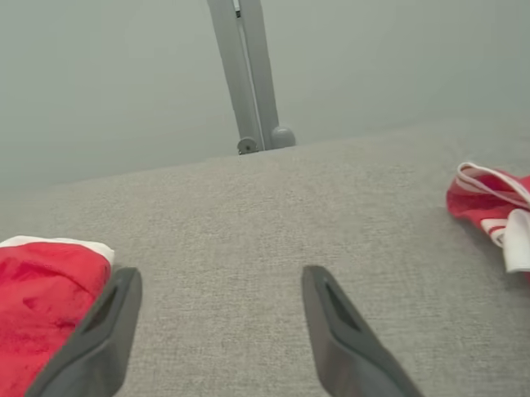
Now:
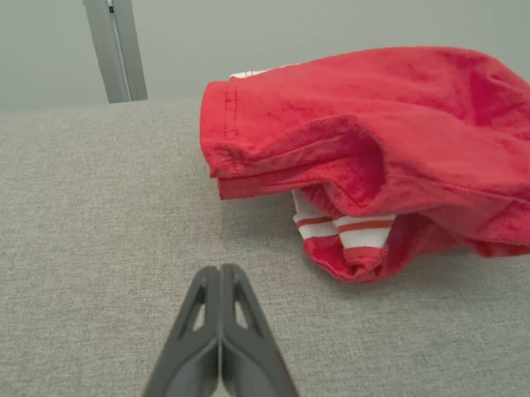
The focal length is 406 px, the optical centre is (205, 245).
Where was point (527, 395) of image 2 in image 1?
out of view
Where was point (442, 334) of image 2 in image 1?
out of view
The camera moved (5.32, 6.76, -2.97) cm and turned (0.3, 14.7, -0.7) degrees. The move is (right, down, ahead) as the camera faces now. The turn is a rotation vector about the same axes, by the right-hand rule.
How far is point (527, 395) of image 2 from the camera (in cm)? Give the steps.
In image 1: out of view, so can't triangulate
Estimated depth ≈ 15.6 cm
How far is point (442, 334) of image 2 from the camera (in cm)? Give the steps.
In image 1: out of view, so can't triangulate
Estimated depth ≈ 17.7 cm
